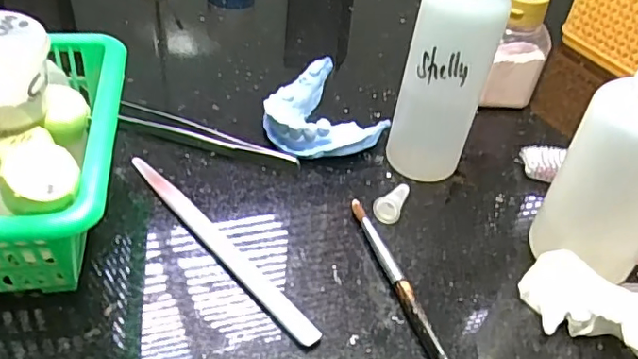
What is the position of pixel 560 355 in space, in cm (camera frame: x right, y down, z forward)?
(9.9, 7.2, 23.2)

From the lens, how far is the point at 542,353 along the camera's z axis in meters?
0.233

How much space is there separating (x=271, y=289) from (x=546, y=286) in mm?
118

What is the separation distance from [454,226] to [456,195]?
0.024 m

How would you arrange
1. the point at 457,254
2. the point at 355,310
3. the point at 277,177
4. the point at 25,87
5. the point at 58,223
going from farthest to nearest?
the point at 277,177 > the point at 457,254 > the point at 355,310 > the point at 25,87 > the point at 58,223

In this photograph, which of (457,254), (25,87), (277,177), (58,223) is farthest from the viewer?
(277,177)

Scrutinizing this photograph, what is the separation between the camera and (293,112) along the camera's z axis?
316mm

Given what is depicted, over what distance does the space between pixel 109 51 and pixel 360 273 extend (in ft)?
0.514

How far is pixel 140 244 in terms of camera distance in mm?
256

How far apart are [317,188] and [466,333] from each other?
0.104m

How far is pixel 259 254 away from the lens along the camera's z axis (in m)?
0.253

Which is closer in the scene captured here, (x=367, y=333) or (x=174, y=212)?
(x=367, y=333)

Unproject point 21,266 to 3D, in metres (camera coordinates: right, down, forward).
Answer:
(-0.112, 0.033, 0.213)

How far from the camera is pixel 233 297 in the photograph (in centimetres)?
24.3

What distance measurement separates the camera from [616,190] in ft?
0.737

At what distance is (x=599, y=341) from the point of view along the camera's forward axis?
9.40 inches

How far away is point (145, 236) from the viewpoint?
25.9cm

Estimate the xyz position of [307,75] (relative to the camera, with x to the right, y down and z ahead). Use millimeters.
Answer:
(-7, -63, 343)

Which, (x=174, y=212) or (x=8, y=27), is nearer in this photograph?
(x=8, y=27)

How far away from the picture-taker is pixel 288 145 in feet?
1.009

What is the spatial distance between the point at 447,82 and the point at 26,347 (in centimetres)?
20.7

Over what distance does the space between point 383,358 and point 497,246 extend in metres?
0.088

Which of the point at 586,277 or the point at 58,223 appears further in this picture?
the point at 586,277
